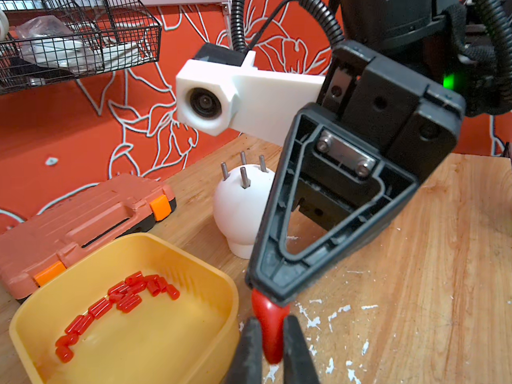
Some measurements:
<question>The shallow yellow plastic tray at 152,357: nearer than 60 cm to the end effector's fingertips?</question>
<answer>Yep.</answer>
